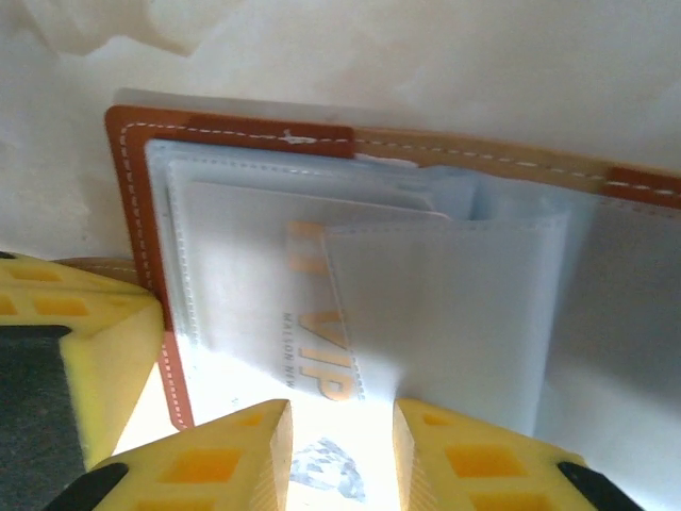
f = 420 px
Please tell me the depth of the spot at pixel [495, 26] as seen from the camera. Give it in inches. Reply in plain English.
Depth: 2.7 inches.
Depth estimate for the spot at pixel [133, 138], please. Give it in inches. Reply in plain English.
Estimated at 3.7 inches.
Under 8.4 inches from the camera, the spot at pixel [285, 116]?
yes
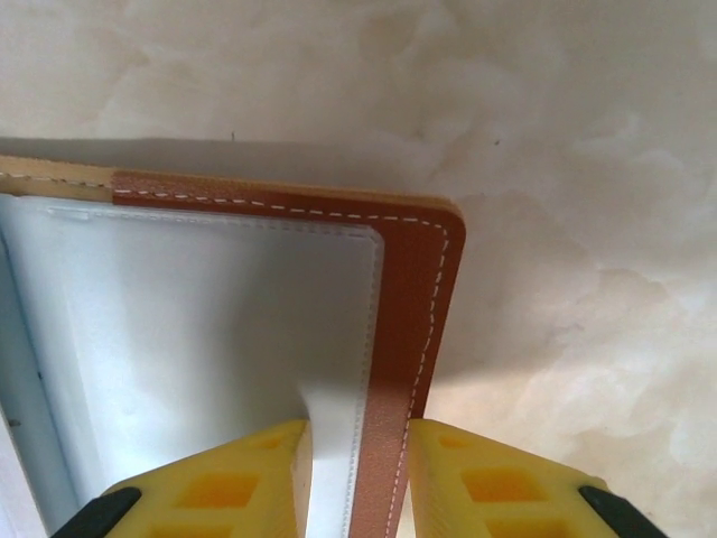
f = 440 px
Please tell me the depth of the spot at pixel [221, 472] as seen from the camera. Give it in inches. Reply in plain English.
Depth: 2.8 inches.
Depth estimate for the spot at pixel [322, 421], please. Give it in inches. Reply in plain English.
Estimated at 3.8 inches.
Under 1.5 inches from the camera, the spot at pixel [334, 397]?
no
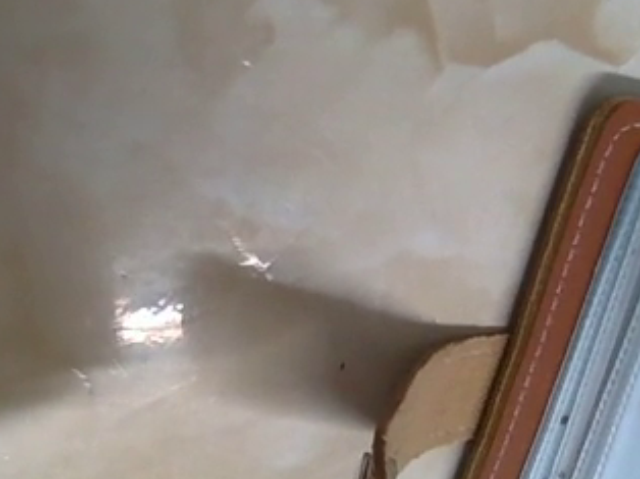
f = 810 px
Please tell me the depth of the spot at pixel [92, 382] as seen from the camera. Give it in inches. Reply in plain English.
Depth: 4.1 inches.
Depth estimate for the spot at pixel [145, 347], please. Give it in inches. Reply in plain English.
Estimated at 4.2 inches.
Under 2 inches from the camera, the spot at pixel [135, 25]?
no
